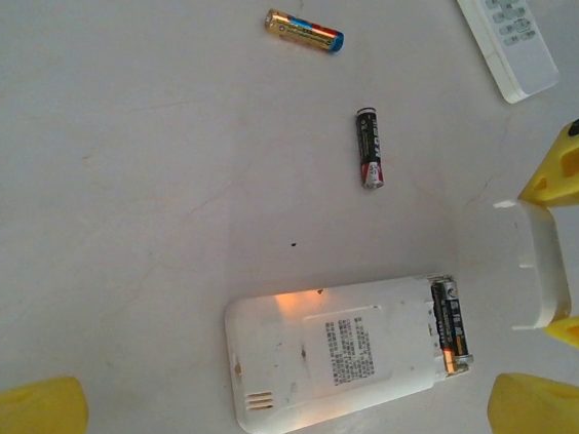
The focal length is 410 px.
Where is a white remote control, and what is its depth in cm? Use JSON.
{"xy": [506, 31], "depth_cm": 26.7}
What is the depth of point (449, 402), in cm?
20.8
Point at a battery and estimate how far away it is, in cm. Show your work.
Position in the image: (292, 28)
Edge pixels: (266, 19), (342, 45)
Size in pixels = sqrt((342 - 266)^2 + (45 - 19)^2) = 80 px
Actual size ≈ 4.3 cm
Depth = focal length * actual size / size in pixels = 410 * 4.3 / 80 = 22.0 cm
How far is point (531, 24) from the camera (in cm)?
28.3
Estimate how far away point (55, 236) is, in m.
0.146
